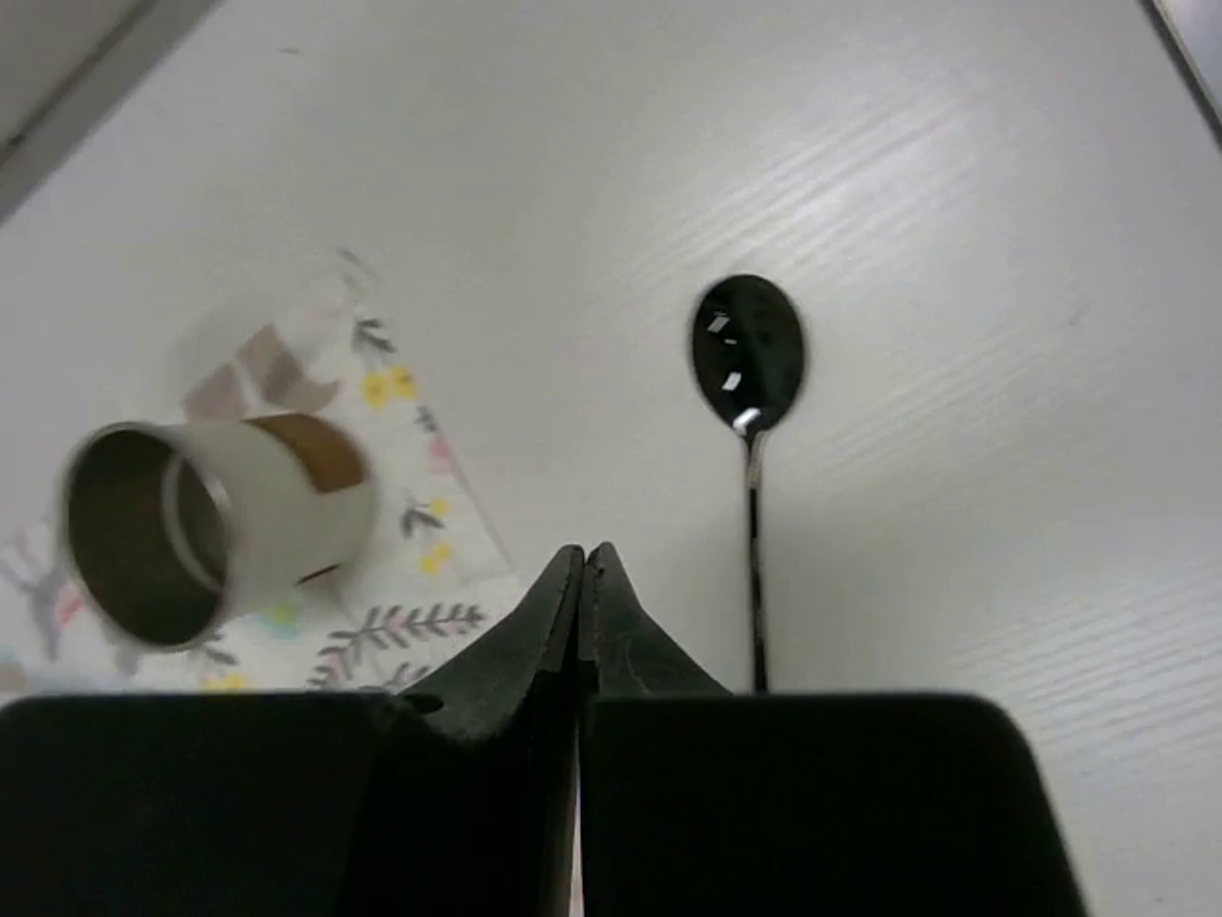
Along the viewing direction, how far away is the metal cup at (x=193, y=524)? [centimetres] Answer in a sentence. The metal cup at (x=193, y=524) lies at roughly 28.8 centimetres from the camera.
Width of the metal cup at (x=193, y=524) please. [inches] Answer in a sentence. The true width of the metal cup at (x=193, y=524) is 2.6 inches.
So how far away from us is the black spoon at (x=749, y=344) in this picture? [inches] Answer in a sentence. The depth of the black spoon at (x=749, y=344) is 9.4 inches.
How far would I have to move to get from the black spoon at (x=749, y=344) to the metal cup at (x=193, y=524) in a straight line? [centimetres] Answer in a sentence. The segment joining the black spoon at (x=749, y=344) and the metal cup at (x=193, y=524) has a length of 21.9 centimetres.
